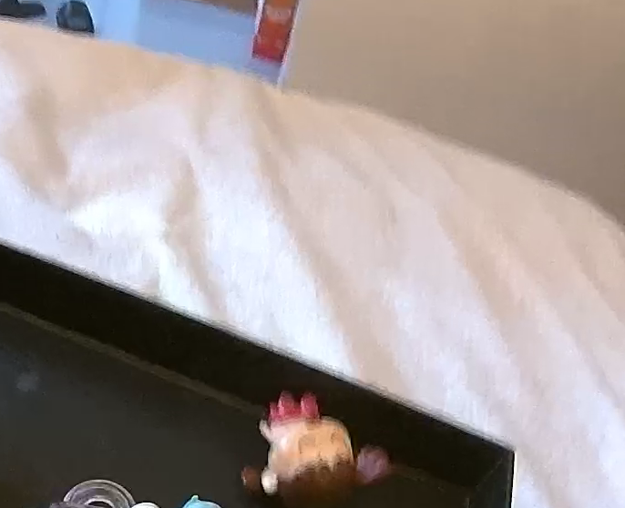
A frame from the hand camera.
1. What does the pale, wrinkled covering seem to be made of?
Soft fabric
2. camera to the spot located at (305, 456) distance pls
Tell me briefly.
It's roughly 233 mm from the lens.
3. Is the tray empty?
No, it holds small items.
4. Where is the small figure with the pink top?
It is in the black tray.
